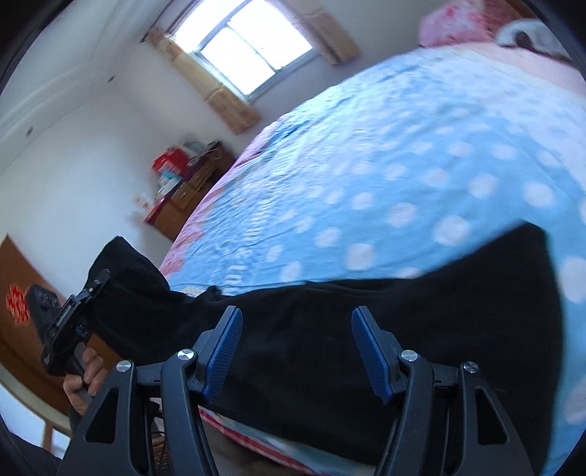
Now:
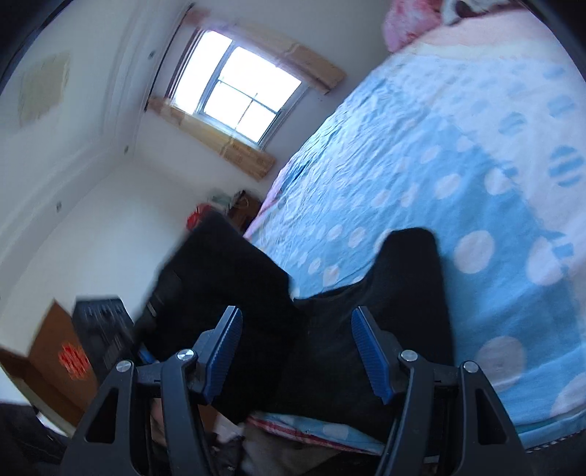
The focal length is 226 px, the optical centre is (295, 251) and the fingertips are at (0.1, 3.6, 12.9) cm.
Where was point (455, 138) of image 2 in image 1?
[535, 148]
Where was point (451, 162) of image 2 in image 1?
[536, 170]
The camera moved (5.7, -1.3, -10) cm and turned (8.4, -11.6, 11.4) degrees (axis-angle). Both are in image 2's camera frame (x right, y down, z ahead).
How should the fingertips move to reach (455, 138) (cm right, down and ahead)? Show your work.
In image 1: (535, 148)
Lens distortion: too large to triangulate
Depth: about 17.2 cm
Right of the camera: about 17.1 cm
Down from the camera: about -12.1 cm
Offset = (right, down, depth) - fingertips = (17.1, -12.1, 17.2) - (0.1, 3.6, 12.9) = (17.0, -15.7, 4.3) cm
Would the fingertips close on that exact spot? no
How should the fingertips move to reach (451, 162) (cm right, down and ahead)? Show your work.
In image 1: (536, 170)
Lens distortion: too large to triangulate
Depth: about 16.8 cm
Right of the camera: about 15.2 cm
Down from the camera: about -8.8 cm
Offset = (right, down, depth) - fingertips = (15.2, -8.8, 16.8) - (0.1, 3.6, 12.9) = (15.1, -12.4, 3.9) cm
Would the fingertips close on that exact spot? no
